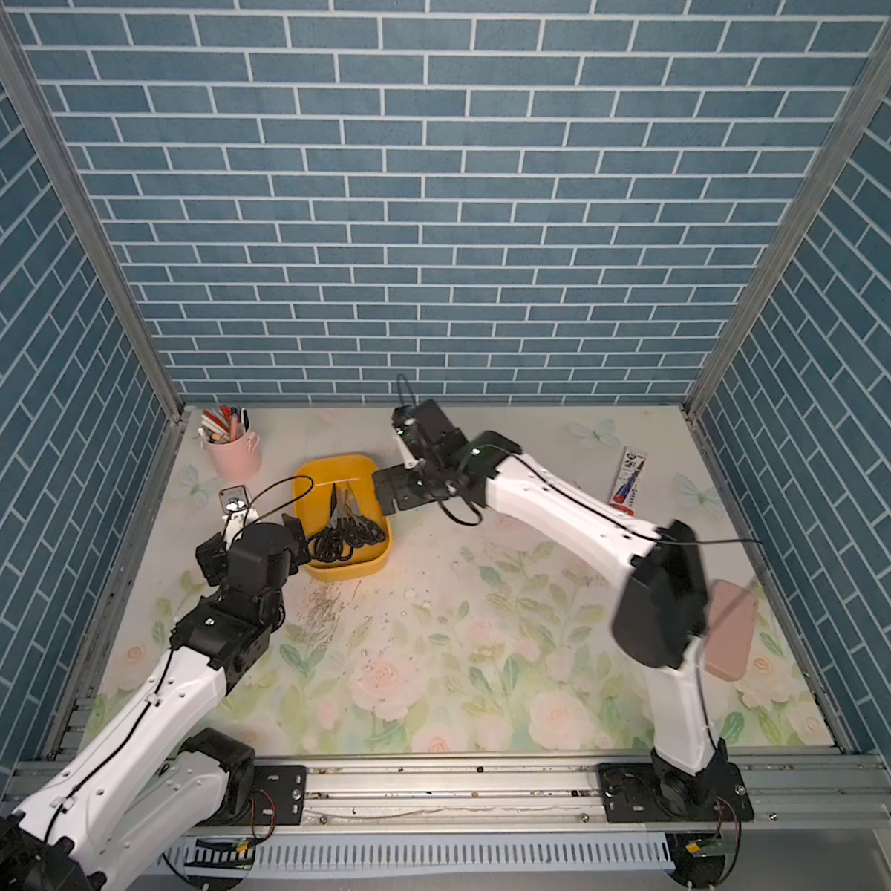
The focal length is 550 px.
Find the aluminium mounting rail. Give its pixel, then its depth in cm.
(821, 791), 77.6 cm
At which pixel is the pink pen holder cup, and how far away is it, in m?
(239, 459), 1.071 m
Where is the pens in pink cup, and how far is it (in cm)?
(224, 424), 106.2 cm
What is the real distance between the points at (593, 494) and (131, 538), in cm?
91.2
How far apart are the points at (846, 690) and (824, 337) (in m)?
0.559
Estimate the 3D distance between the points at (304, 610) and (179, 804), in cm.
37.8
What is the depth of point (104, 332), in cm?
100.6
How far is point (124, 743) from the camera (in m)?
0.463
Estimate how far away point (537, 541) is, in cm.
101.3
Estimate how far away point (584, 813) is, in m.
0.740
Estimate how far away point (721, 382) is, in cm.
118.4
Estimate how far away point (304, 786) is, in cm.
75.4
